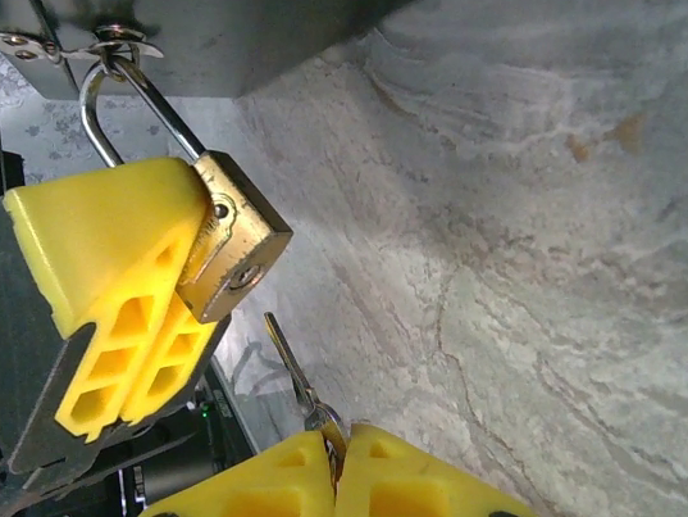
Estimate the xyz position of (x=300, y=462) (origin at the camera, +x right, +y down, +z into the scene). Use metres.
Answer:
(-0.007, 0.032, 0.079)

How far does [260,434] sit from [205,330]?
17.4cm

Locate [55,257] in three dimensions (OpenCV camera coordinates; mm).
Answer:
(-57, 0, 96)

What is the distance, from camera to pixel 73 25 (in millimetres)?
106

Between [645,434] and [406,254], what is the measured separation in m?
0.063

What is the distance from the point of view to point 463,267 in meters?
0.101

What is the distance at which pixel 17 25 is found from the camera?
0.338 feet

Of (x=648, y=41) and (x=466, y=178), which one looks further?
(x=466, y=178)

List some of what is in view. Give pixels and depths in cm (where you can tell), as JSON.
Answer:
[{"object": "padlock", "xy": [233, 246], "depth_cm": 10.4}, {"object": "key", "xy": [295, 371]}]

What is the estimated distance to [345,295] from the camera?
0.155m

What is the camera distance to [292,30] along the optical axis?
0.416ft

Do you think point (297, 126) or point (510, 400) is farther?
point (297, 126)

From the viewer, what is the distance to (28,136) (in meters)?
0.553

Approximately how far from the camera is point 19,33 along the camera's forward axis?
4.19 inches

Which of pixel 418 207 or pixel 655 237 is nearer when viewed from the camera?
pixel 655 237

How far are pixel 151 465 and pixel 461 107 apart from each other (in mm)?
337

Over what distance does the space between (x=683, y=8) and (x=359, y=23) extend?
3.12 inches

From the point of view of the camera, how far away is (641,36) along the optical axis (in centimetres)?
6.3
